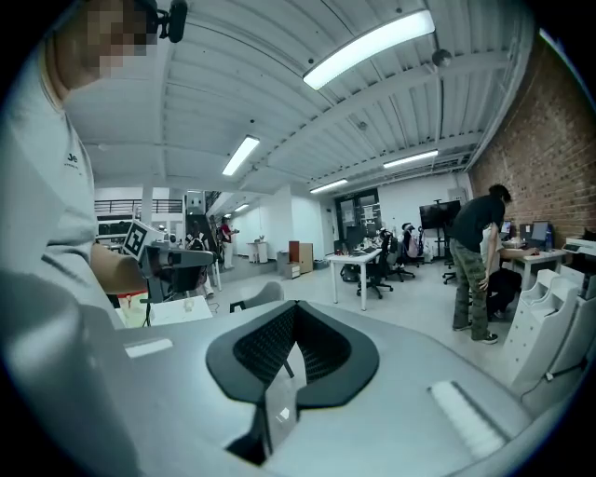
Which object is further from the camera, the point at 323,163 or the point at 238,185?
the point at 238,185

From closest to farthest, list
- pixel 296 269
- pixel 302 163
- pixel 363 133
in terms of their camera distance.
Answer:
pixel 363 133, pixel 302 163, pixel 296 269

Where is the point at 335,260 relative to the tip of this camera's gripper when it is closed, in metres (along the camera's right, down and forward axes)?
(0.565, 0.381, 1.950)

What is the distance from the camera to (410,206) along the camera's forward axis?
3893mm

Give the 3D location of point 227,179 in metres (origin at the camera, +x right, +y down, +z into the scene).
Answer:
(-2.009, -1.481, 3.615)

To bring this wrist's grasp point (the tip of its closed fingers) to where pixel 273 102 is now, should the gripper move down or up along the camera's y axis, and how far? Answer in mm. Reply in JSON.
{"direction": "up", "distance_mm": 1750}

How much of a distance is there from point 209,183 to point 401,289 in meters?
5.125

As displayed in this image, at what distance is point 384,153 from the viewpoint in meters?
2.827

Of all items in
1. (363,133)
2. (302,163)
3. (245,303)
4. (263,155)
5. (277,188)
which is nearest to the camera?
(245,303)

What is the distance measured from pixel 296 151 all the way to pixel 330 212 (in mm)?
3202

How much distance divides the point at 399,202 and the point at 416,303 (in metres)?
3.657

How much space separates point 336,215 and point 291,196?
238.2 cm

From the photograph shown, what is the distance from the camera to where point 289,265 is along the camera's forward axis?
144.85 inches

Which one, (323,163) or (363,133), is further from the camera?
(323,163)

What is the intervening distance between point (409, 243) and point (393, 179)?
8.307 ft

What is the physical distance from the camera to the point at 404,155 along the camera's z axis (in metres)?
2.586

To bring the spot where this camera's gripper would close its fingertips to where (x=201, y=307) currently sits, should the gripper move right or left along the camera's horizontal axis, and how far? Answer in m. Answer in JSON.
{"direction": "left", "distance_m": 0.613}

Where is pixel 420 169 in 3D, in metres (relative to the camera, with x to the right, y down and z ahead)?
(3.700, -1.899, 3.274)

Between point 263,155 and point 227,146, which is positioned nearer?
point 227,146

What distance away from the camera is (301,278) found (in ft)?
11.970

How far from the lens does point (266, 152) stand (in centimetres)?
263.6

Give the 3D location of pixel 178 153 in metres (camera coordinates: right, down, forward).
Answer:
(-2.317, -1.510, 2.008)

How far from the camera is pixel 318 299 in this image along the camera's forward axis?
7.628 ft

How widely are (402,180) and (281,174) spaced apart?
4010 mm

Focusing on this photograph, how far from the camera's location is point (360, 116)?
176.1cm

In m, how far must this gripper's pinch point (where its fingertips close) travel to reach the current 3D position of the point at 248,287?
3.557

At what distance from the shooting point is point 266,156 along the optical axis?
276.6 cm
